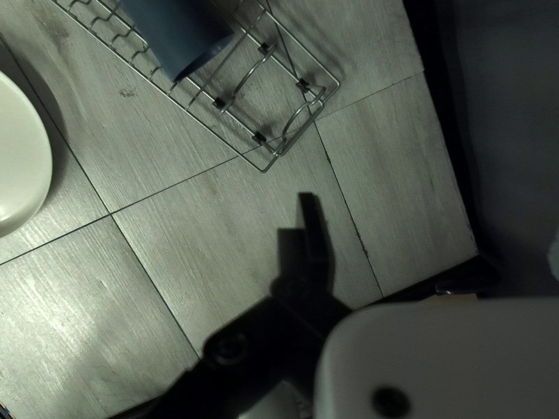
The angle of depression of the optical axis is 69°.
